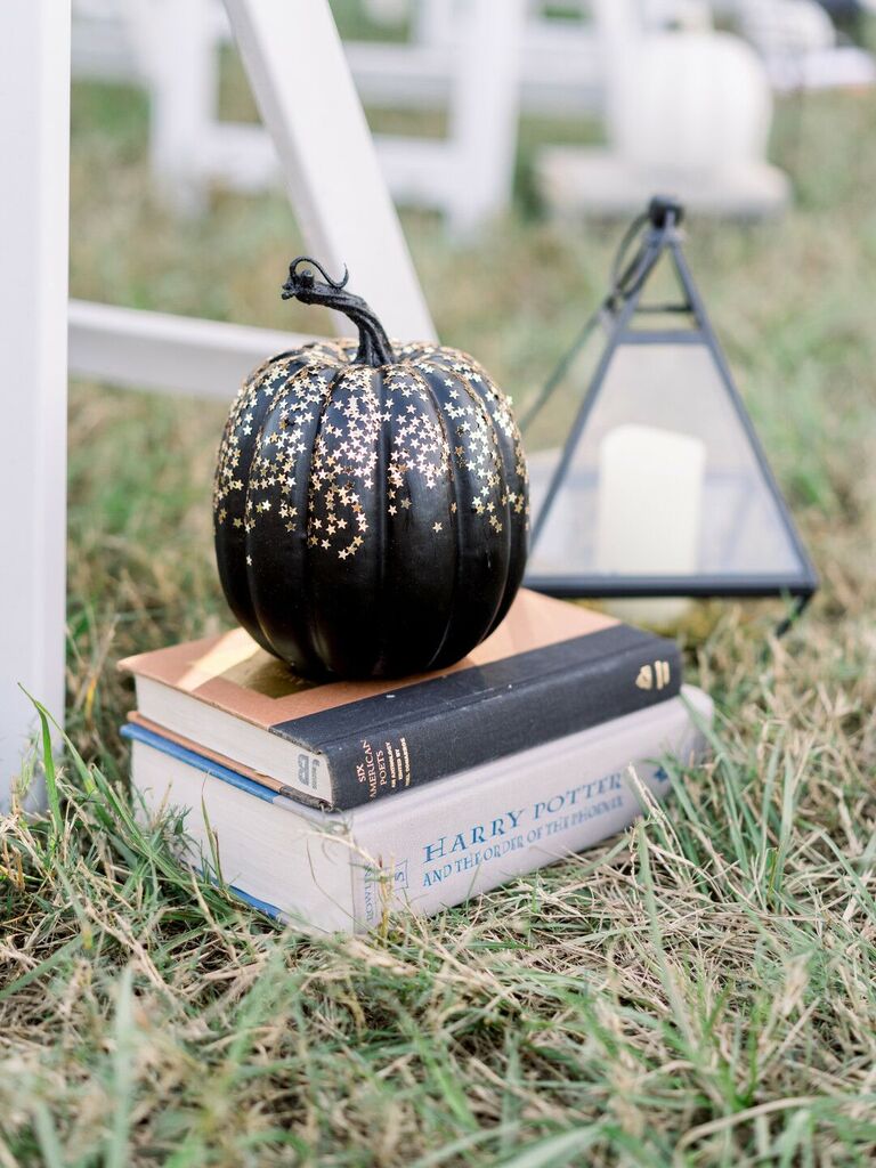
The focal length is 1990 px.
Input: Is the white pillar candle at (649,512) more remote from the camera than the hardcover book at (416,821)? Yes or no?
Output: Yes.
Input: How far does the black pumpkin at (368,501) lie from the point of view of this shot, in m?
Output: 0.950 m.
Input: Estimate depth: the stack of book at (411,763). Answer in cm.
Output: 95.6 cm.
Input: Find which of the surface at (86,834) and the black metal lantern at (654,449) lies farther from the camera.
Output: The black metal lantern at (654,449).
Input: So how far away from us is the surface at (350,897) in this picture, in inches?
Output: 36.8 in.
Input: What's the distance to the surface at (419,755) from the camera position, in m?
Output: 0.959 m.
